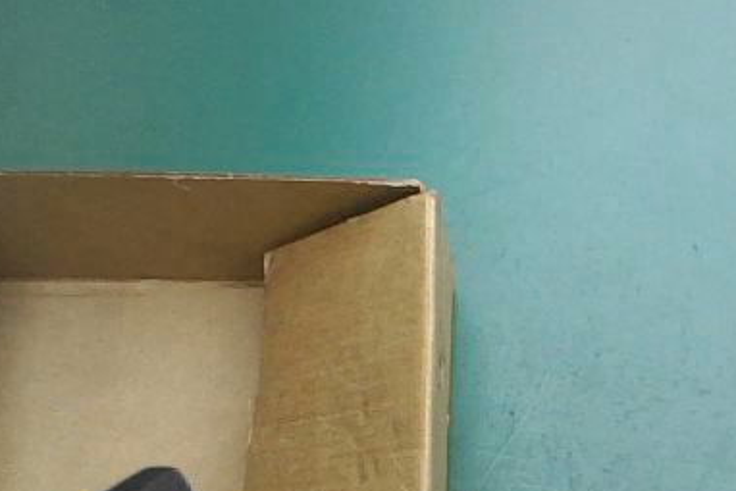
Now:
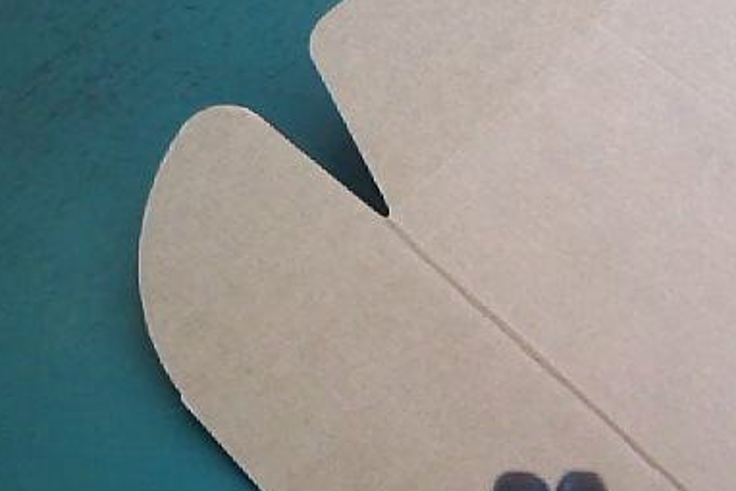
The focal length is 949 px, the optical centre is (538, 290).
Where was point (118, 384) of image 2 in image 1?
out of view
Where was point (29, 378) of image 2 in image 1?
out of view
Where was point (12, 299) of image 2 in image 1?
out of view
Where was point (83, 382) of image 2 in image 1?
out of view
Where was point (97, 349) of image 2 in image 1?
out of view
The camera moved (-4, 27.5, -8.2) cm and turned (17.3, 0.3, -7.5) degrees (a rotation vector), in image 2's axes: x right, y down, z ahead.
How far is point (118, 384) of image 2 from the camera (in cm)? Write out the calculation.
Match in image 1: out of view, so can't triangulate
Depth by eye ≈ 34.8 cm
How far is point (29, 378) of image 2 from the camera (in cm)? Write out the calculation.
Match in image 1: out of view, so can't triangulate
Depth by eye ≈ 34.6 cm
